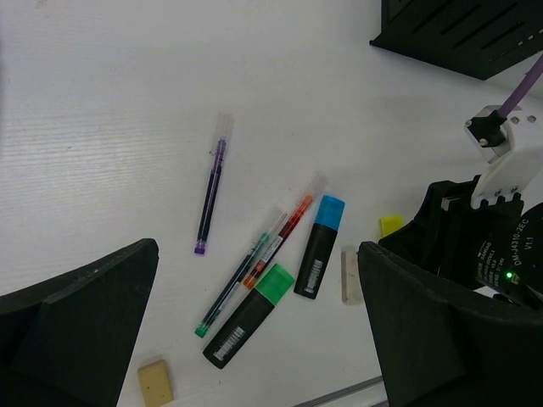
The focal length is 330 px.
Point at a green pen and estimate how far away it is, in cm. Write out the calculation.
Position in the image: (274, 222)
Endpoints: (201, 337), (282, 210)
Size in pixels = √((282 - 201)² + (337 - 210)²) = 151 px
True size ≈ 14.1 cm
Depth = focal length · true size / size in pixels = 330 · 14.1 / 151 = 30.8 cm
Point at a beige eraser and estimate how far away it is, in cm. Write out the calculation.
Position in the image: (153, 377)
Endpoints: (141, 387), (169, 381)
Size in pixels = √((169 - 141)² + (387 - 381)²) = 29 px
True size ≈ 2.2 cm
Depth = focal length · true size / size in pixels = 330 · 2.2 / 29 = 25.0 cm
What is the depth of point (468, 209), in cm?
24.8
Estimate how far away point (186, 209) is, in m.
0.309
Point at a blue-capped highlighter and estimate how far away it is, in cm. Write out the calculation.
Position in the image: (323, 235)
Endpoints: (303, 295), (335, 198)
Size in pixels = √((335 - 303)² + (295 - 198)²) = 102 px
True size ≈ 10.4 cm
Depth = focal length · true size / size in pixels = 330 · 10.4 / 102 = 33.6 cm
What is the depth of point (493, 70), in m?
0.434
